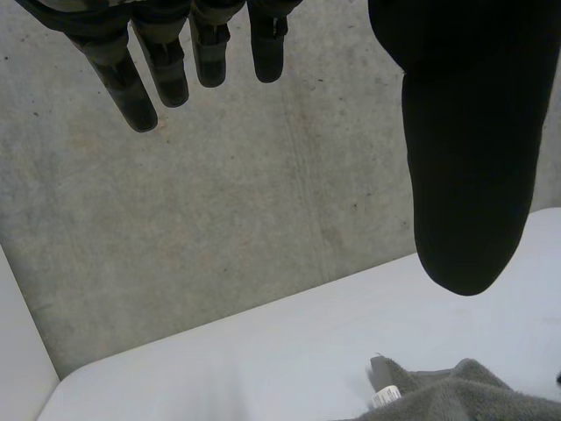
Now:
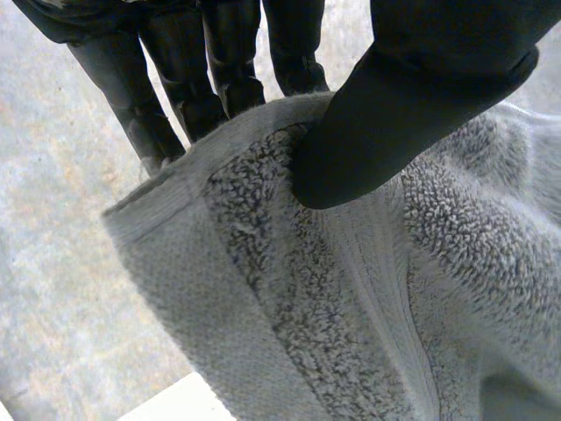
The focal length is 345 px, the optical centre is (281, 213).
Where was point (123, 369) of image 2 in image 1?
[138, 307]
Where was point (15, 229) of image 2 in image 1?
[65, 155]
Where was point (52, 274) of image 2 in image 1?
[90, 206]
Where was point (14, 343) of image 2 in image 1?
[48, 260]
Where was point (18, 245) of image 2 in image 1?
[66, 171]
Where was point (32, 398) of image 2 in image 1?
[55, 312]
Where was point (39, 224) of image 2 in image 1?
[88, 155]
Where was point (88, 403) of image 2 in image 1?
[102, 330]
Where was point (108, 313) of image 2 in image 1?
[135, 253]
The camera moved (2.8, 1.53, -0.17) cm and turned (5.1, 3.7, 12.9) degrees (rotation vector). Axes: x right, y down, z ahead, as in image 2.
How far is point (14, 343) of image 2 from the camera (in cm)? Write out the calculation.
Same point in image 1: (48, 260)
Lens distortion: small
Without the rotation = (48, 260) rotated by (-5.1, -3.7, -12.9) degrees = (30, 352)
Shift in x = 30 − 14 = 16 px
Pixels from centre = 30 − 281 = -251 px
Depth = (focal length × move right − pixels from centre × move ahead) / shift = (345 × 2.8 − (-251) × (-0.17)) / 16 = (966 − 42.67) / 16 = 923.33 / 16 = 57.7 cm
